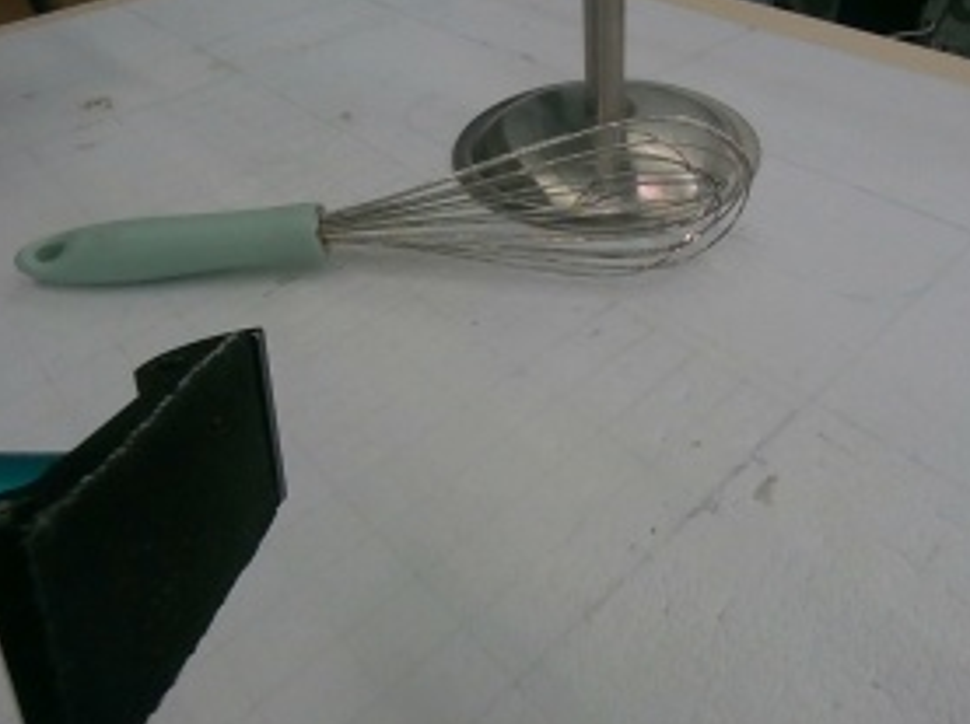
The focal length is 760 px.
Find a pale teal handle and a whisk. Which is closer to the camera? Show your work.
Pale teal handle: at (145, 246), depth: about 29.5 cm
Whisk: at (611, 197), depth: about 33.1 cm
Depths: 29.5 < 33.1
Closer: pale teal handle
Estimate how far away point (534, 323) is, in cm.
27.9
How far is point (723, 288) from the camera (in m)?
0.288
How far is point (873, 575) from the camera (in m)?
0.197
